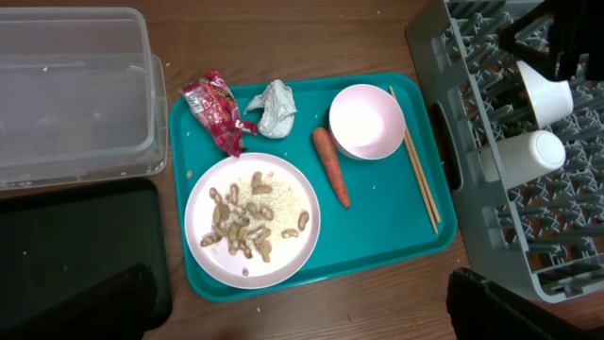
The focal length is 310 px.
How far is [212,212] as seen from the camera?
0.43 metres

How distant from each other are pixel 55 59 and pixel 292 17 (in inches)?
14.34

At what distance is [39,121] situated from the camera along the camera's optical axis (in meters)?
0.42

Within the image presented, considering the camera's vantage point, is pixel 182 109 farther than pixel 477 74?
No

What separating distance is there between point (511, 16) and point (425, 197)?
0.39m

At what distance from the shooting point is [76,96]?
43.6 centimetres

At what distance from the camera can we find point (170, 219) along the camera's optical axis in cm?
42.7

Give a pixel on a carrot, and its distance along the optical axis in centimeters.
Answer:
(331, 165), 45.9 centimeters

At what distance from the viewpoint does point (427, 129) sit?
0.52 metres

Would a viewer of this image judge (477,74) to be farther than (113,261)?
Yes

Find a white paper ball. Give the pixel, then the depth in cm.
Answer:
(274, 107), 43.4 cm

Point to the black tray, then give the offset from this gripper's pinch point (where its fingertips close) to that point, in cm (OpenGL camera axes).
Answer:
[76,255], offset (-29.4, -7.6, -29.9)

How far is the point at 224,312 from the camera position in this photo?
414mm

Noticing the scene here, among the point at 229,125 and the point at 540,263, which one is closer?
the point at 229,125

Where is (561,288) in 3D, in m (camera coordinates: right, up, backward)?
(0.359, -0.164, -0.423)

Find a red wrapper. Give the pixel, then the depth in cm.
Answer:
(217, 111), 43.9 cm

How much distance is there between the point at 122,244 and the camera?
0.41 m

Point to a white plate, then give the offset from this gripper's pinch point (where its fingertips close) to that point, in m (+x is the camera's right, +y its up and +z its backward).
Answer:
(252, 219), offset (-0.071, -0.034, -0.334)

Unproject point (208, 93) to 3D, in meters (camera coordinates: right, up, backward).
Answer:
(-0.137, 0.112, -0.439)

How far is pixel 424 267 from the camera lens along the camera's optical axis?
478 millimetres

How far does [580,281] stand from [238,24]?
0.64 m

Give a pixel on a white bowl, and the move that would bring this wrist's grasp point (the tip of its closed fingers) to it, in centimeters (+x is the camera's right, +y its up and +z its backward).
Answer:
(366, 120), offset (10.3, 11.5, -40.0)

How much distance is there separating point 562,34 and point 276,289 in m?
0.40
